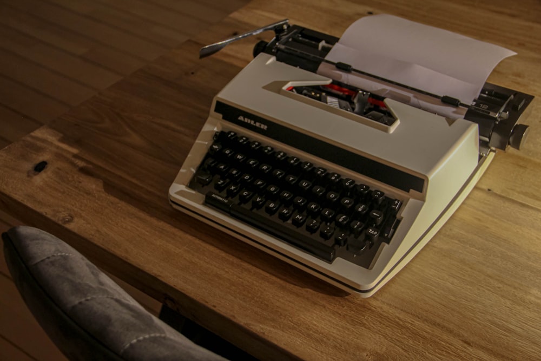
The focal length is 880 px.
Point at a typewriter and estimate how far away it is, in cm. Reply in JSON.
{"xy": [336, 161], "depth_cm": 104.4}
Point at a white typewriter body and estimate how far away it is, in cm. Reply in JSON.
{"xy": [363, 139], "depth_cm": 103.7}
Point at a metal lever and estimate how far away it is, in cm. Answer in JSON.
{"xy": [227, 41], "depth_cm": 118.3}
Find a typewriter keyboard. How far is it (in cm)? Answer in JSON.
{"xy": [296, 199], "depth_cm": 102.3}
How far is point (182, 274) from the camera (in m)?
0.980
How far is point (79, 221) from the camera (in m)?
1.032
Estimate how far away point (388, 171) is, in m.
1.010
